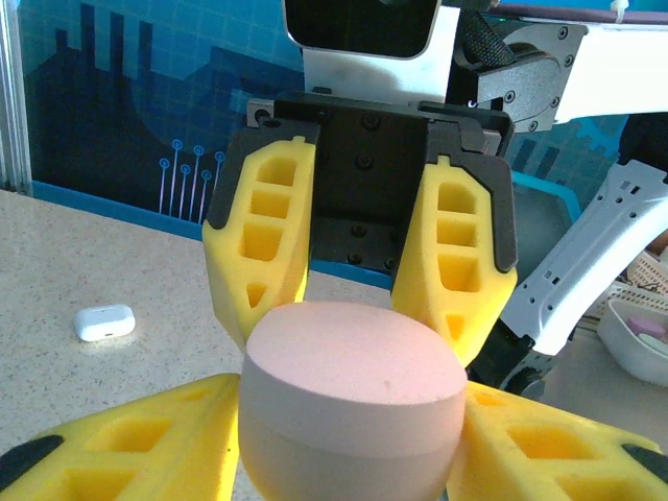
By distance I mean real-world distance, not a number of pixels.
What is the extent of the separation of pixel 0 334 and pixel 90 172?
0.371 metres

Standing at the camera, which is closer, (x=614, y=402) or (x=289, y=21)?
(x=289, y=21)

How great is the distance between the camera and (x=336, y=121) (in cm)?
13.6

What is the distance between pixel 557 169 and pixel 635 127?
12.45 inches

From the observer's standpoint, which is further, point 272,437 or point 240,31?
point 240,31

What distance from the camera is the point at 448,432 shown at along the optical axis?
0.202 feet

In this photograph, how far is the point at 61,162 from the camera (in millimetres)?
701

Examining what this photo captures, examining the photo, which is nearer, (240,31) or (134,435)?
(134,435)

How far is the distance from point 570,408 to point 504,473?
2.061ft

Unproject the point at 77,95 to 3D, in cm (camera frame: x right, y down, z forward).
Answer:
(-41.2, -24.8, 64.6)

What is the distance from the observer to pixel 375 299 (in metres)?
0.675

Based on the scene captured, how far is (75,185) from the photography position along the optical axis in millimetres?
720

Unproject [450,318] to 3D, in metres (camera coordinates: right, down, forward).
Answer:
(0.028, 0.016, 0.097)

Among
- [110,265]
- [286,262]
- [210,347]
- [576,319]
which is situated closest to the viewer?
[286,262]

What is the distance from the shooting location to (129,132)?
2.197ft

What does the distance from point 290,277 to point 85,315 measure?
44.1 centimetres

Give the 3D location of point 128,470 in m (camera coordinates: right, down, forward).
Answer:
(-0.029, 0.031, 0.056)

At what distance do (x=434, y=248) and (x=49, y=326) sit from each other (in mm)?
494

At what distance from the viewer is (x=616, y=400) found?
0.613 m

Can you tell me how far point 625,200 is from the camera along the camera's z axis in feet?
1.174

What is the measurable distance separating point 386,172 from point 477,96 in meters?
0.090

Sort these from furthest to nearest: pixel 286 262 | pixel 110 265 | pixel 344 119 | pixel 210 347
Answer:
pixel 110 265 > pixel 210 347 > pixel 344 119 > pixel 286 262

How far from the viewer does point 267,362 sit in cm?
6.2
